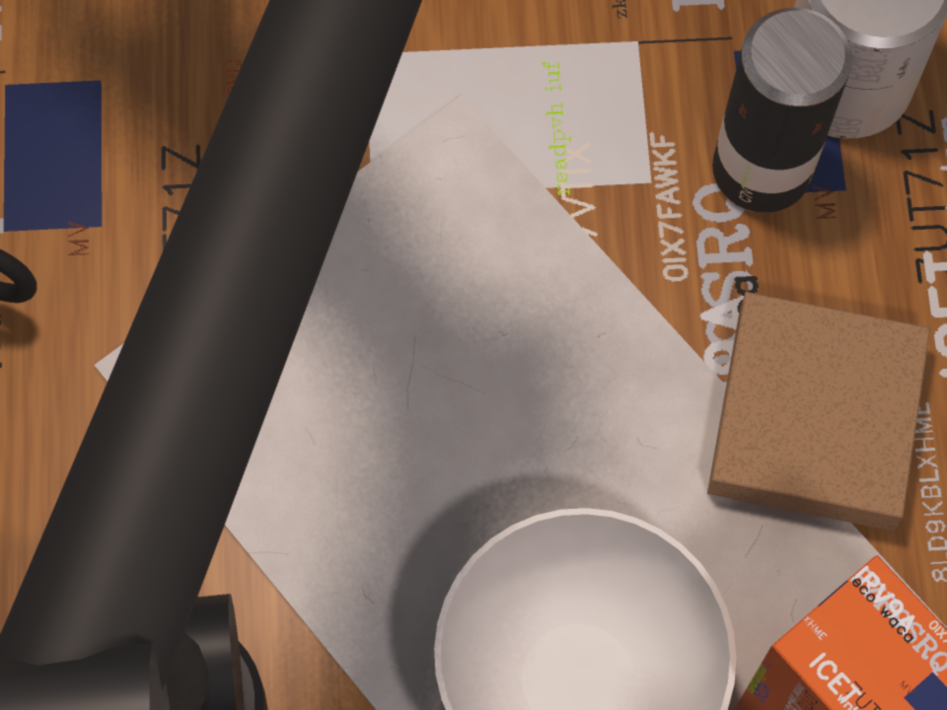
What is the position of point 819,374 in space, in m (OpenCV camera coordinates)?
(0.174, 0.010, 1.166)

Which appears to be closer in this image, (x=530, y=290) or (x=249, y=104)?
(x=249, y=104)

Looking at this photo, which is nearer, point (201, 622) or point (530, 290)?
point (201, 622)

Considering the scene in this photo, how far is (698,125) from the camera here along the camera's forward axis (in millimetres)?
1243

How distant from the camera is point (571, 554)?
1.129m

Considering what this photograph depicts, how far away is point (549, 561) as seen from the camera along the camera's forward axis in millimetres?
1130

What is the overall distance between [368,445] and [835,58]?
0.989 ft

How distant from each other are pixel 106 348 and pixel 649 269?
28.5 centimetres

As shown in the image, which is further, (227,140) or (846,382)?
(846,382)

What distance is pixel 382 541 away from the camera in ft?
3.798

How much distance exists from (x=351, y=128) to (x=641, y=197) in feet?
1.540

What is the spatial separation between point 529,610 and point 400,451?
107 millimetres

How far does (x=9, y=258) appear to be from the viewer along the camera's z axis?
113.3 centimetres

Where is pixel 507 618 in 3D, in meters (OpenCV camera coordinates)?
(0.017, 0.129, 1.133)

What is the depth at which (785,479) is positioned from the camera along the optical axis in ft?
3.760

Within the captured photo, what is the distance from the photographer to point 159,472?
2.262 ft

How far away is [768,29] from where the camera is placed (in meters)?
1.113
